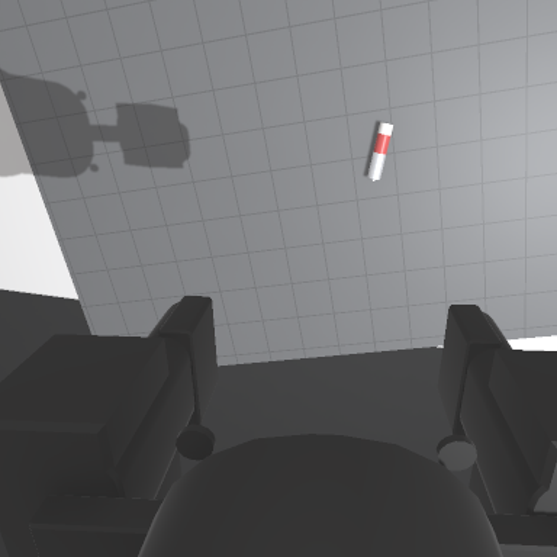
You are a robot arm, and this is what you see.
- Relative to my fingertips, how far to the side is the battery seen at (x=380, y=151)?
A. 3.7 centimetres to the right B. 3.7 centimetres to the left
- A.
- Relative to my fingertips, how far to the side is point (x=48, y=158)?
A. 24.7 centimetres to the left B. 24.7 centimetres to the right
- A.
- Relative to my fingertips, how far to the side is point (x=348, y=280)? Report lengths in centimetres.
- 1.5 centimetres to the right
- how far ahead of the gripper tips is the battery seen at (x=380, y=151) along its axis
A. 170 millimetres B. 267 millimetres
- B.
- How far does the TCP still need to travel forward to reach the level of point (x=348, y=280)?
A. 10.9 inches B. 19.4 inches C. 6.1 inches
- A.
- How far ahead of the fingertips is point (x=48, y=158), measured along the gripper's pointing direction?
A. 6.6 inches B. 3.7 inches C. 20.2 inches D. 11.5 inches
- D.
